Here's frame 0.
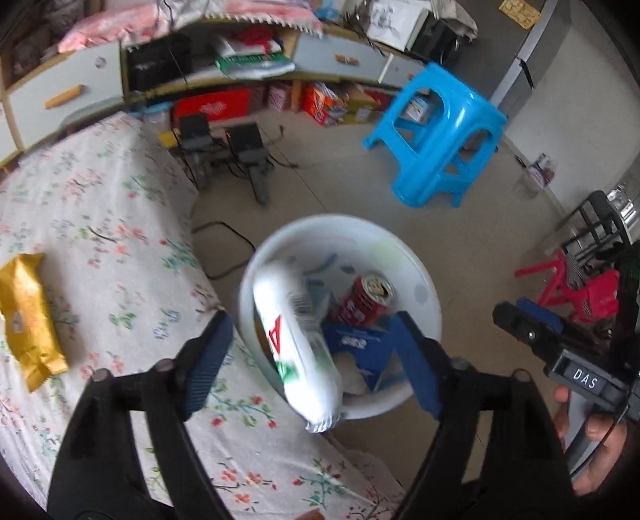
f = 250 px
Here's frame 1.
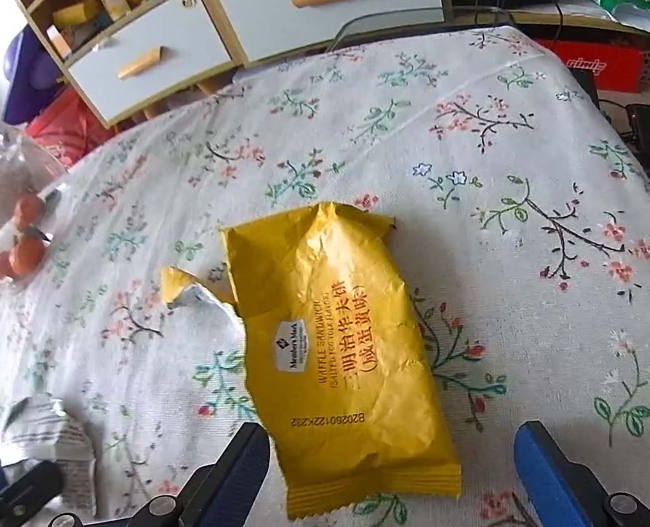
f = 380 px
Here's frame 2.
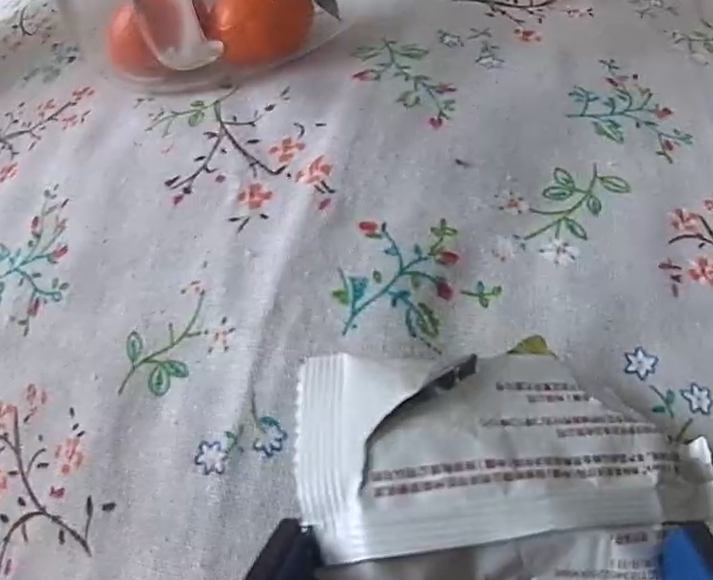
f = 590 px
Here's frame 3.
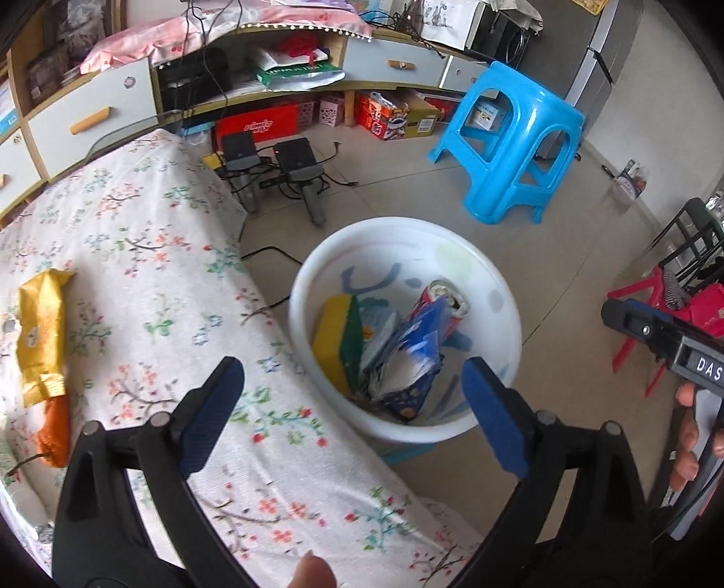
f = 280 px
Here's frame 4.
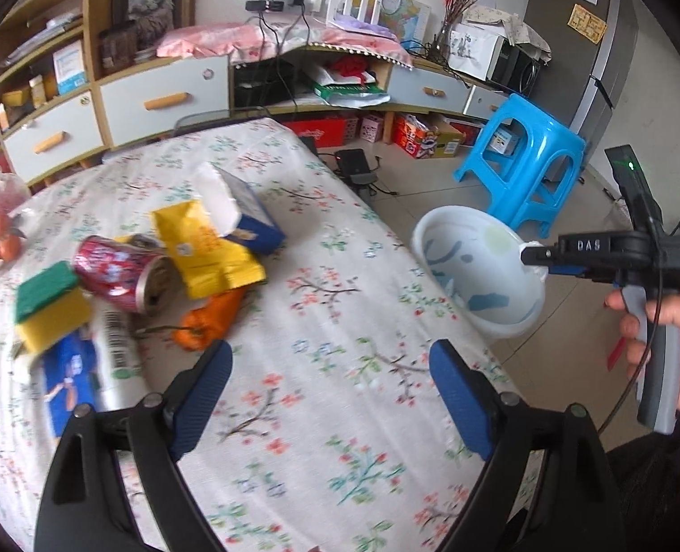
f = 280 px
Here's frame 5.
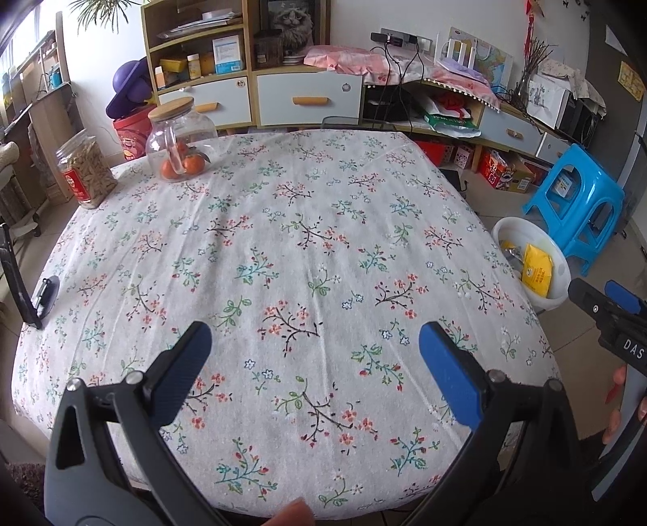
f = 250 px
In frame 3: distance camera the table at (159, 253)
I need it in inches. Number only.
6.9

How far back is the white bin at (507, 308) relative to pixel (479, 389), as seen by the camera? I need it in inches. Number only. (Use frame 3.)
5.0

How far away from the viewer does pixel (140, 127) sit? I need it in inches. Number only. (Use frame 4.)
20.7

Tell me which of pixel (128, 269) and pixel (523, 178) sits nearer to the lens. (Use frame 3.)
pixel (128, 269)

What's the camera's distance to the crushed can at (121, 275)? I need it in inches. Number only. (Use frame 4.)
5.5

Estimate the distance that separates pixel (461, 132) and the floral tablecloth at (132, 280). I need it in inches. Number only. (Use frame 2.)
4.3

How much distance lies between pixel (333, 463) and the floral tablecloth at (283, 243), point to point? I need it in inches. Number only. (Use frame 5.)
9.1

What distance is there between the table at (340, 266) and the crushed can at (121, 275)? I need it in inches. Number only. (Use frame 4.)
6.8

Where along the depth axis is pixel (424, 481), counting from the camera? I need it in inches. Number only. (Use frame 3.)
15.1

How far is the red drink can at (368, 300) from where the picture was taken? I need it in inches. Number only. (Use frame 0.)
9.8

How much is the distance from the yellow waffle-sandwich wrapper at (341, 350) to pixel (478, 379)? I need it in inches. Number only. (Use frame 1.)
1.9

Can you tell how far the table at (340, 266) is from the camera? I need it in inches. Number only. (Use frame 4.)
9.2

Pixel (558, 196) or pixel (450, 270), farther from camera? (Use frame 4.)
pixel (558, 196)

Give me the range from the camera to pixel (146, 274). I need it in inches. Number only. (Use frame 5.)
9.7

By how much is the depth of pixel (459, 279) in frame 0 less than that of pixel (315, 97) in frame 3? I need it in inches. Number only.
5.8

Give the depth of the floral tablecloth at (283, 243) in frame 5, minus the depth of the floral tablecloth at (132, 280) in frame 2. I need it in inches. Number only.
4.8

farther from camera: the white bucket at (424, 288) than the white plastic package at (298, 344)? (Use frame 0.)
Yes

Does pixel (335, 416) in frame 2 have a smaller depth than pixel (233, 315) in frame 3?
Yes

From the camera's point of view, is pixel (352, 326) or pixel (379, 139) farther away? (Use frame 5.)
pixel (379, 139)

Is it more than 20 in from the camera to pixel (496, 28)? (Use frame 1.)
No

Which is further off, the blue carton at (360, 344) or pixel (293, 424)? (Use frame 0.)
blue carton at (360, 344)

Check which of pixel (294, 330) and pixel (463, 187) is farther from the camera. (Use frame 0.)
pixel (463, 187)

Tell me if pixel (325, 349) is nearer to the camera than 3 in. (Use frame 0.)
No

